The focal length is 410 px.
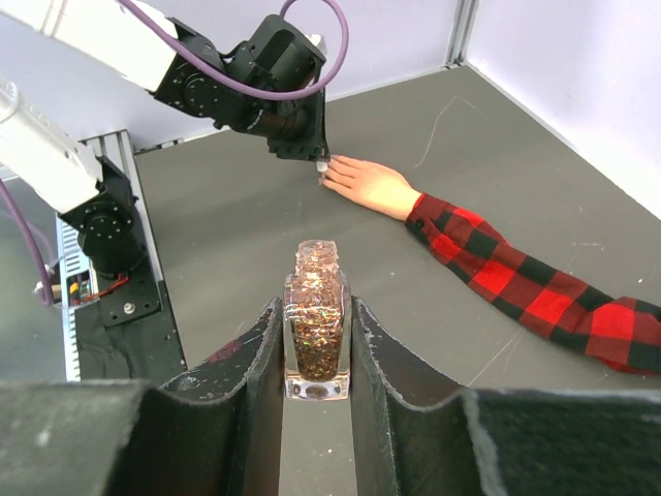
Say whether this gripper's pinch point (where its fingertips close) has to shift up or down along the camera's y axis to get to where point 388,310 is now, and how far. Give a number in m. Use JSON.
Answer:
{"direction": "down", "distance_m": 0.055}

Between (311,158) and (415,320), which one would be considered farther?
(311,158)

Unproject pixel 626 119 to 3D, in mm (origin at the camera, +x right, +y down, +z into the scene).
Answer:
(468, -209, 633)

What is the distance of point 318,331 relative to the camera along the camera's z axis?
0.12 metres

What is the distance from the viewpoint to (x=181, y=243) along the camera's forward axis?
58.7cm

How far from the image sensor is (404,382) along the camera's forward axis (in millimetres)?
78

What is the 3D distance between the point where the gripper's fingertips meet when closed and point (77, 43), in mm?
330

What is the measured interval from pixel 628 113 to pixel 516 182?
19.7 cm

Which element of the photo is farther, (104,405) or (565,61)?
(565,61)

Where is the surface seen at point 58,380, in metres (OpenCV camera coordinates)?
(-0.315, 0.150, 0.463)

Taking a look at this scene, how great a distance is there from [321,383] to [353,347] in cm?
2.2

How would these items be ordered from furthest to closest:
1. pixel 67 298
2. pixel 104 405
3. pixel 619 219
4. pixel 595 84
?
pixel 595 84 → pixel 619 219 → pixel 67 298 → pixel 104 405

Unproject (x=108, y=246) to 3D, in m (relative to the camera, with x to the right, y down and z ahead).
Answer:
(-0.266, -0.006, 0.483)

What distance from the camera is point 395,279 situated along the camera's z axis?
545 mm

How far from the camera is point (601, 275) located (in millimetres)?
546

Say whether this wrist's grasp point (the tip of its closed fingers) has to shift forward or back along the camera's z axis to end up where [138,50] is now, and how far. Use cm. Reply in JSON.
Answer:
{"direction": "forward", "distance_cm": 19.5}

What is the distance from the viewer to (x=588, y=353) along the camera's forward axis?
45.2 cm

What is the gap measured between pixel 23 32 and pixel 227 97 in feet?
1.38

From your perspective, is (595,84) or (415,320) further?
(595,84)

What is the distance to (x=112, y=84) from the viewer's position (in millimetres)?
679

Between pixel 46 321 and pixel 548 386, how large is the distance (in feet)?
2.02

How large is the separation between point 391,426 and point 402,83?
2.845ft

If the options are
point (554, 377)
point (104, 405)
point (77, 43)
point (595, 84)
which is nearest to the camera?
point (104, 405)

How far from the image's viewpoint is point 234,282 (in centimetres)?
54.5

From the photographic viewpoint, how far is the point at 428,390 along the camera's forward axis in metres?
0.07

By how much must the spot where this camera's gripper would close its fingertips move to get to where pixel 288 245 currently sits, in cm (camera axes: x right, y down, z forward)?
(-5.6, -2.9, 43.1)

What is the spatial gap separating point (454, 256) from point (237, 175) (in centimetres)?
37.1
